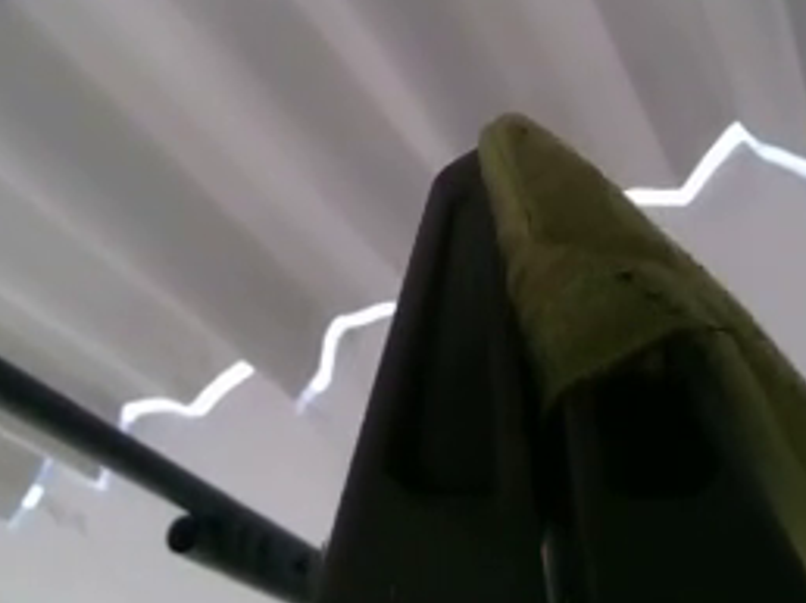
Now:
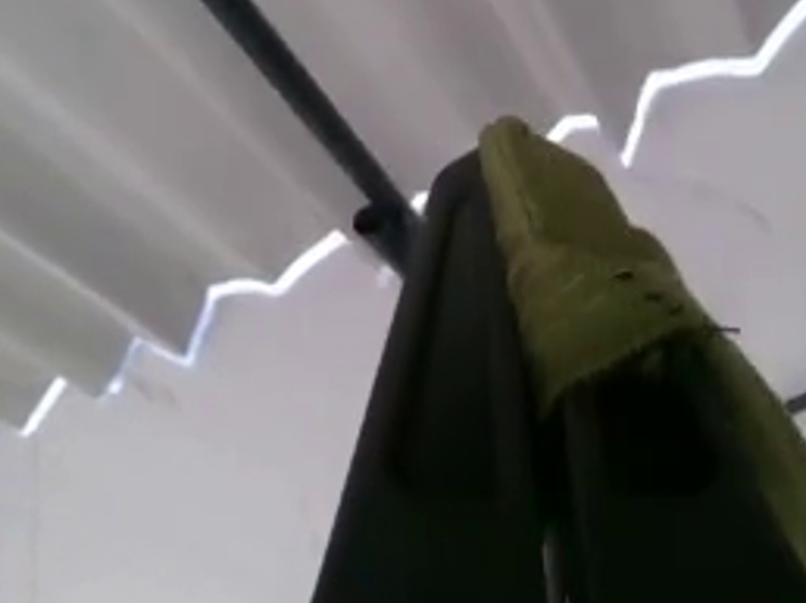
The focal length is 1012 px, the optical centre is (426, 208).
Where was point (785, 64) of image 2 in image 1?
[714, 196]
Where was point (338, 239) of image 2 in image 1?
[249, 369]
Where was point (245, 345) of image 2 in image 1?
hidden
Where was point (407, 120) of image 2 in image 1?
[321, 255]
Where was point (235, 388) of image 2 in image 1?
[145, 519]
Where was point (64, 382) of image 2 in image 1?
out of view
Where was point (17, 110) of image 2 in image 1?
out of view
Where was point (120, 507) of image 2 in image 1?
out of view
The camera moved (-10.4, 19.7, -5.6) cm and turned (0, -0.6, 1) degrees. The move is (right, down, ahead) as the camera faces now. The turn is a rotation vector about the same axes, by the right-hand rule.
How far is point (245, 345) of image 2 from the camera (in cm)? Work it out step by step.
Same point in image 1: hidden, so can't triangulate
Estimated depth ≈ 164.5 cm
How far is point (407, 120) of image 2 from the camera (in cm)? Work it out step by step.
Same point in image 1: (321, 255)
Lens distortion: small
Corrected for the turn = (321, 255) rotated by (0, 0.6, -1) degrees = (333, 257)
Disparity in y = 257 - 120 = 137 px
Pixels from centre = 257 - 208 = 49 px
Depth = (focal length * move down - pixels from centre * move ahead) / disparity = (1012 * 19.7 - 49 * (-5.6)) / 137 = (19936.4 - (-274.4)) / 137 = 20210.8 / 137 = 147.5 cm
